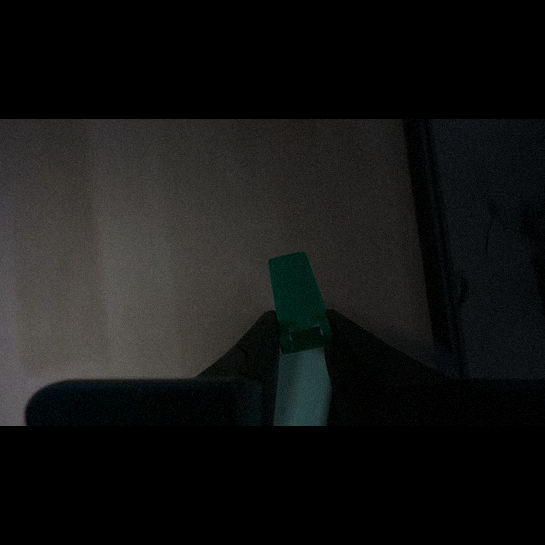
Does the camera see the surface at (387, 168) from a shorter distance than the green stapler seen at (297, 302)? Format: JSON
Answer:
{"estimate": false}
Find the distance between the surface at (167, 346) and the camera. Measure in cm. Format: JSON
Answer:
{"estimate_cm": 20.5}
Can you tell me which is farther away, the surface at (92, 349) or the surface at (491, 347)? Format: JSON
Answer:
{"estimate": "surface at (491, 347)"}
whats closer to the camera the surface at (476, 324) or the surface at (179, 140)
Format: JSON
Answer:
{"estimate": "surface at (179, 140)"}
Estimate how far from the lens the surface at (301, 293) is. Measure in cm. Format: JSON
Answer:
{"estimate_cm": 9.8}
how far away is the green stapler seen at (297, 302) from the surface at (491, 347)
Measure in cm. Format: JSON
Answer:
{"estimate_cm": 191.2}
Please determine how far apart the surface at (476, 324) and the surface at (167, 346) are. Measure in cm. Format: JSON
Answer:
{"estimate_cm": 177.0}
